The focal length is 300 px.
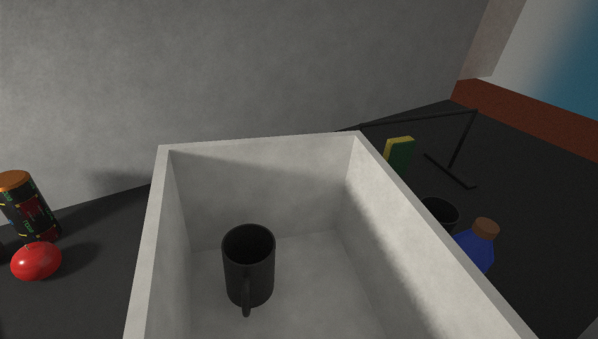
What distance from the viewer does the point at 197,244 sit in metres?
0.514

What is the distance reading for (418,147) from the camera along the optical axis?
0.885 m

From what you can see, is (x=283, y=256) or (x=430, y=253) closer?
(x=430, y=253)

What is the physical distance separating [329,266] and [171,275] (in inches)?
11.05

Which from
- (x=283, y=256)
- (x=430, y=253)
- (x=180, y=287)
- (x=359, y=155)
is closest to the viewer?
(x=430, y=253)

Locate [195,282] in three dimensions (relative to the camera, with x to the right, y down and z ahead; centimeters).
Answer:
(-16.7, 18.2, 47.9)

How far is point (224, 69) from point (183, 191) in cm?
30.4

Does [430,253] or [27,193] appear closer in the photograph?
[430,253]

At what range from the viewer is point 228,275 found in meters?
0.415

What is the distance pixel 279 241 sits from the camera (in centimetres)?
55.8

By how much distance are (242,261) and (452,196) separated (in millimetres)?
517

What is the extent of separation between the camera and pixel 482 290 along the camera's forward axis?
0.258 m

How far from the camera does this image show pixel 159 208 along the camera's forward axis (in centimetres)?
30.7

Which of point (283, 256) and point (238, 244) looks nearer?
point (238, 244)

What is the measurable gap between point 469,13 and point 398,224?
3.162 feet

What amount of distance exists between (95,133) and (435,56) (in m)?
1.016

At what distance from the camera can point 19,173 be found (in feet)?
1.516

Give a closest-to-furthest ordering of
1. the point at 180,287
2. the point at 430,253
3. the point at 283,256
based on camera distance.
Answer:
1. the point at 430,253
2. the point at 180,287
3. the point at 283,256

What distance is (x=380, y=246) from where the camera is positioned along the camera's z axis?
422 millimetres

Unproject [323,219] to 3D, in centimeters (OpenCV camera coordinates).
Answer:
(4.6, 9.5, 56.4)

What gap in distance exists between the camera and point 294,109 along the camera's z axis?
0.787 metres

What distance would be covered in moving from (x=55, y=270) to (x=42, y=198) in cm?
12.2

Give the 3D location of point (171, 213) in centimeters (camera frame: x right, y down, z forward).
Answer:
(-15.7, 5.4, 36.2)
